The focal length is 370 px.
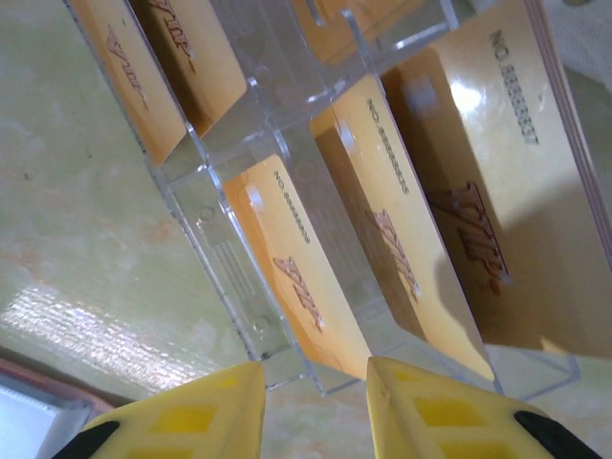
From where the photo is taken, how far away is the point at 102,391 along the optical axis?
7.47 inches

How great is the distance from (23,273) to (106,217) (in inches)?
1.91

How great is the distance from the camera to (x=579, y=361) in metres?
0.214

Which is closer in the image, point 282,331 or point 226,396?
point 226,396

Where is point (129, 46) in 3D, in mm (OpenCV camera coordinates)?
(-65, -66, 133)

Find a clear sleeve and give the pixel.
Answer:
[225,259]

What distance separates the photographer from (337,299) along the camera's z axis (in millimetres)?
125

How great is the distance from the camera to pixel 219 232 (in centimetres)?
18.3

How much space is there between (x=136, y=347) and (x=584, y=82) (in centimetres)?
26.7

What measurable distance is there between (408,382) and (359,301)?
4.72 inches

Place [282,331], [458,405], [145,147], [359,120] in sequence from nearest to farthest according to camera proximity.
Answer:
1. [458,405]
2. [359,120]
3. [145,147]
4. [282,331]

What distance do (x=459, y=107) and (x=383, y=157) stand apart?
21 millimetres

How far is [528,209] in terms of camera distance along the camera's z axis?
0.087 meters

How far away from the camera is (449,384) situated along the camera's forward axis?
74mm

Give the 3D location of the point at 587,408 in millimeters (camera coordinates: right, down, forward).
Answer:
(166, 106, 219)

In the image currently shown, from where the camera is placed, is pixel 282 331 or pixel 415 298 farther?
pixel 282 331

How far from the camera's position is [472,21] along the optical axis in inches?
3.08

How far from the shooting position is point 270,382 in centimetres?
19.8
